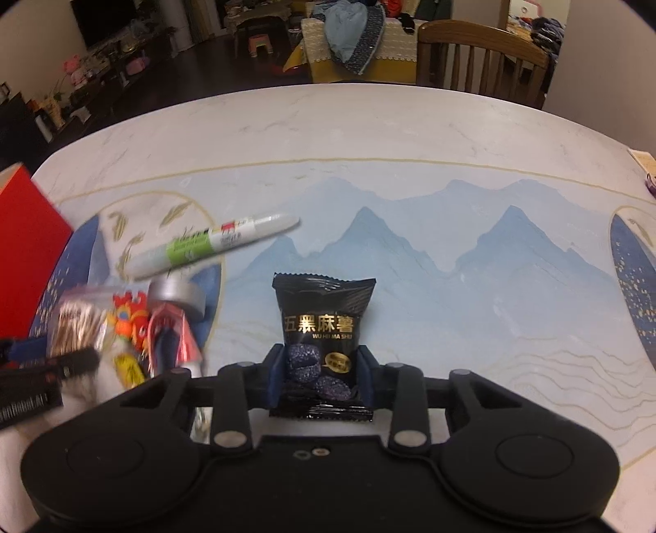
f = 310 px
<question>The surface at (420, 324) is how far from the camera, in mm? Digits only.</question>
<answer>185</answer>
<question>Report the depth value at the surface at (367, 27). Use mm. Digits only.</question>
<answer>1141</answer>
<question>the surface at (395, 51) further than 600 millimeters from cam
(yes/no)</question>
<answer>yes</answer>
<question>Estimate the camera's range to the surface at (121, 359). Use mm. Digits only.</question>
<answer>177</answer>
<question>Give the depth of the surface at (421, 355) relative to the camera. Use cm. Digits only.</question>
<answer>17.4</answer>
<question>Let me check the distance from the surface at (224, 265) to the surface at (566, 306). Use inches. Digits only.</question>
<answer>10.4</answer>
